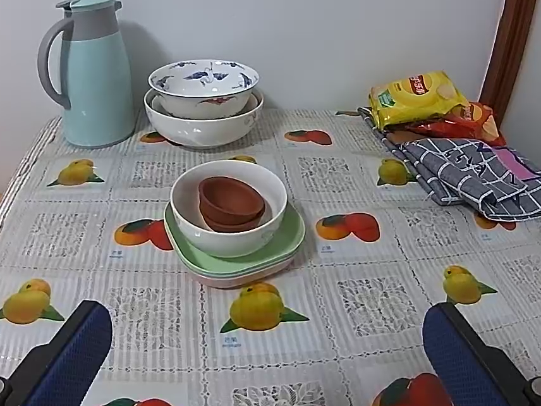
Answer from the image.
Would you say the white bowl seen at column 226, row 246 is narrower than 0.064 metres?
=> no
Which 3D move takes the white bowl seen at column 226, row 246 to the green plate seen at column 289, row 234, stated as camera left/right, up/down and forward/back distances? (in metres)
=> 0.063 metres right, then 0.007 metres up, then 0.046 metres forward
